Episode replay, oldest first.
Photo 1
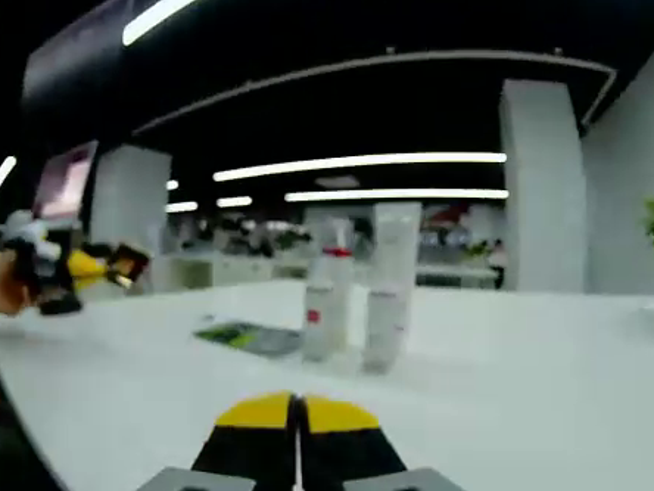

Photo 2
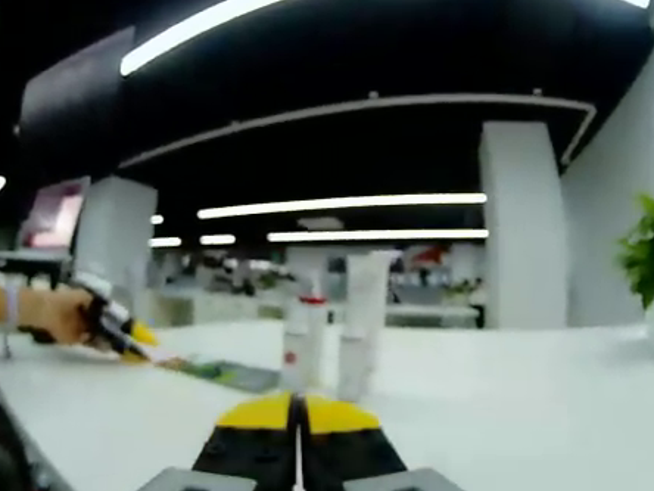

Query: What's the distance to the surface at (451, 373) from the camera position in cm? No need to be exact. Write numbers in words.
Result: Forty-eight centimetres
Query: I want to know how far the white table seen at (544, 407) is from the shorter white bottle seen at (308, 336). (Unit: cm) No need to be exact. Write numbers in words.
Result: Thirty-two centimetres
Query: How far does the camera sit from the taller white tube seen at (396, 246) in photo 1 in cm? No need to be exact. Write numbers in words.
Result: Thirty-eight centimetres
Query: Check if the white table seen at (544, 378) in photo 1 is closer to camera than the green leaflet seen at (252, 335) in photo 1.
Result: Yep
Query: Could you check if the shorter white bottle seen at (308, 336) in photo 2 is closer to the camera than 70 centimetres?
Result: Yep
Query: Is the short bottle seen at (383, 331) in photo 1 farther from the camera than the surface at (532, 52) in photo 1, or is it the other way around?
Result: The surface at (532, 52) in photo 1
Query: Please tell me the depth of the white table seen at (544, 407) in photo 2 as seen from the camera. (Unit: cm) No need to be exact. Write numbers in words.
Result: Twenty-seven centimetres
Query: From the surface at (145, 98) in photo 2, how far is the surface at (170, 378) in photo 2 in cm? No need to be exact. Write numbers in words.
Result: Three hundred fifty-three centimetres
